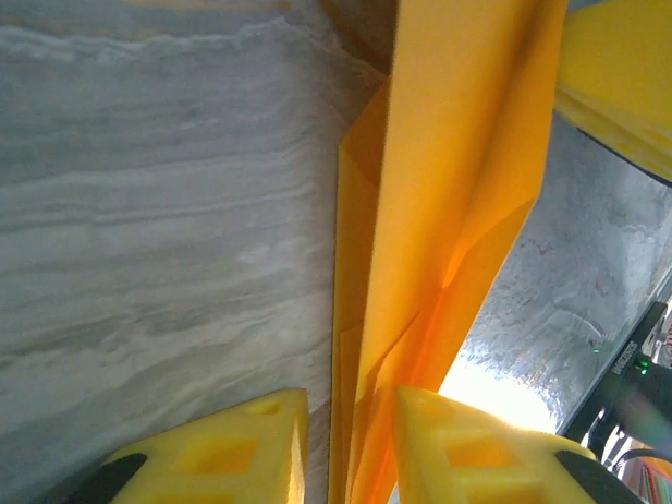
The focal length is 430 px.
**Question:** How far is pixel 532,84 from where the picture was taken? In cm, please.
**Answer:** I'd estimate 10.8 centimetres.

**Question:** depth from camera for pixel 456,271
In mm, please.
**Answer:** It's 120 millimetres away.

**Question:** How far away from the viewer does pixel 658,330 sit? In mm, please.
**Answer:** 389 millimetres, roughly.

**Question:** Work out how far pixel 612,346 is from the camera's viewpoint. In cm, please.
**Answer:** Looks like 31.1 centimetres.

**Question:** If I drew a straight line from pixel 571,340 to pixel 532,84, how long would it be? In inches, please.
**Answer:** Somewhere around 6.6 inches.

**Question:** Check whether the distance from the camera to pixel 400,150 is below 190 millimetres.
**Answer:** yes

